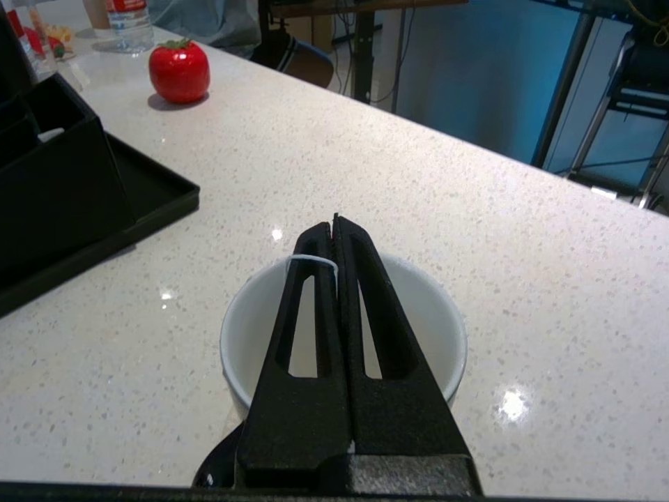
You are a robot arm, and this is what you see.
How far into the scene is point (184, 464), counting from the camera, in cm?
22.6cm

distance from point (184, 464) to point (214, 286), in cm?
12.8cm

Point (361, 65) or point (214, 286), farther from camera?
Point (361, 65)

Please report the distance between the lens and point (215, 116). Measure in cm.
53.0cm

How far does the camera sit from point (548, 139), in cm?
148.6cm

